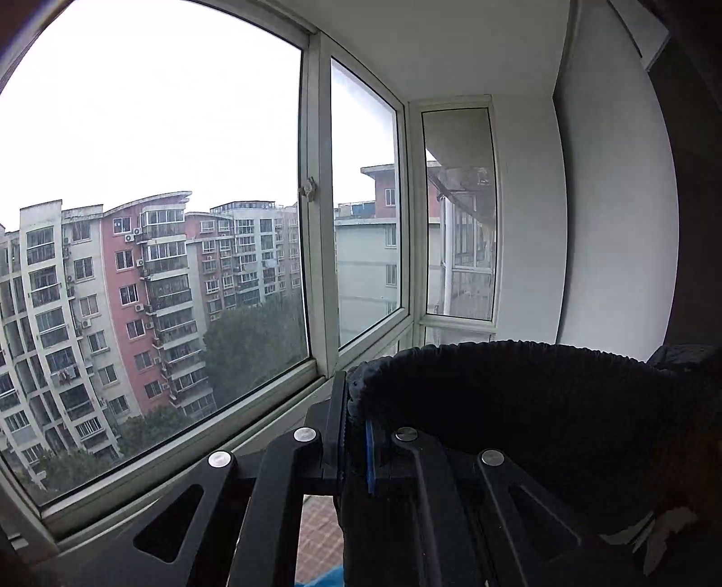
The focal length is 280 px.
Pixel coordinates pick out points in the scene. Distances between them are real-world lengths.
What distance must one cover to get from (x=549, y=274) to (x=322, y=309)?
3.328 ft

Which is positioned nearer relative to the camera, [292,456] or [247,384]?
[292,456]

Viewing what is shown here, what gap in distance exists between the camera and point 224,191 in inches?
19.51

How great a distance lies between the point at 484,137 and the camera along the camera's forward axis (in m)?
1.055

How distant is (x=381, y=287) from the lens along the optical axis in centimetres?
107.3

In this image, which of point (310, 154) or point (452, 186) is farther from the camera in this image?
point (452, 186)

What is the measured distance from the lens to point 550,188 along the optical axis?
3.059 ft

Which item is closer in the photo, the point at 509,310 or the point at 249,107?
the point at 249,107

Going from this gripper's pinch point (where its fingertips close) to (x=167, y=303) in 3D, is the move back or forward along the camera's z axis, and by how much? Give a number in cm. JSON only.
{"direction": "forward", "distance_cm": 29.5}

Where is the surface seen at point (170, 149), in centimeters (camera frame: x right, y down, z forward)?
(-34.9, -28.7, 37.2)

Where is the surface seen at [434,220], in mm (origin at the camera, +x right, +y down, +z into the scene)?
(380, -406, 1276)

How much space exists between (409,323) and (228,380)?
947mm

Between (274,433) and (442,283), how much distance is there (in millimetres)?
1061

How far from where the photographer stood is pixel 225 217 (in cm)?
51.1

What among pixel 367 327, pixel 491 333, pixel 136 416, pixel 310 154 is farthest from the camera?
pixel 491 333

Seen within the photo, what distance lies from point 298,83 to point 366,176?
1.350 ft

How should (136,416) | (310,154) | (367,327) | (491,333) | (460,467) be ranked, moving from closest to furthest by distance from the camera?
(460,467)
(136,416)
(310,154)
(367,327)
(491,333)

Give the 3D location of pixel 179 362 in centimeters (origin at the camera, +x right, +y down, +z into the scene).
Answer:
(-34.7, 11.6, 45.3)

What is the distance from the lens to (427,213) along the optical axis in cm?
127.5

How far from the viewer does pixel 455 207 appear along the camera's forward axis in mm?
1224

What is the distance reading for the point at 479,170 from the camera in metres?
1.121

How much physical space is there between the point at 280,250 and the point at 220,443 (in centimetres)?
46.9

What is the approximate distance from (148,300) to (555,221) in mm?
1415

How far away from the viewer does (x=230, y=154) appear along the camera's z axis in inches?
19.11

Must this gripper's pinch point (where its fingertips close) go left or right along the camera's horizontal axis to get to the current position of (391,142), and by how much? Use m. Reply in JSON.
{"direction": "right", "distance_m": 0.145}

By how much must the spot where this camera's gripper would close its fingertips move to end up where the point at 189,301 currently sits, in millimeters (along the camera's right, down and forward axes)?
(-323, -39, 337)

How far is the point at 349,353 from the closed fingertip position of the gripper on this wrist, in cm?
73.1
